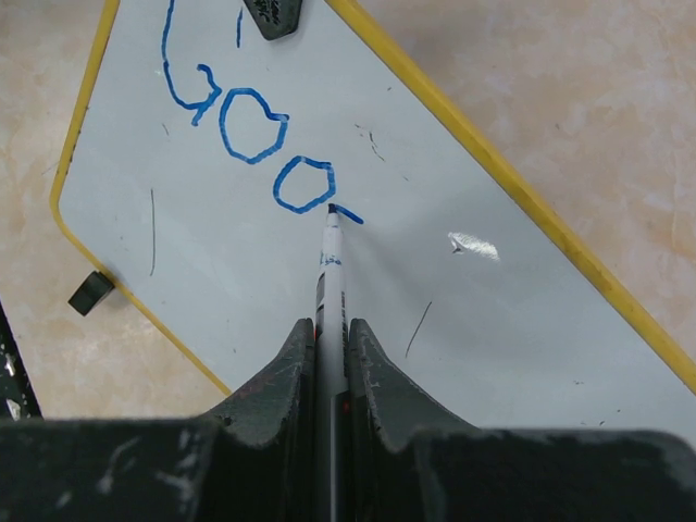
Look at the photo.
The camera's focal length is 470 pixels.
1. Tell me if the point at (x=661, y=82) is beyond 30 in from the camera.
no
2. Tell me if the marker near (x=332, y=266) is beyond 2.8 in from the camera.
yes
3. Tell me if the point at (x=628, y=301) is beyond 8 in from the camera.
no
4. Tell me if the point at (x=291, y=399) is beyond 1.4 in from the camera.
yes
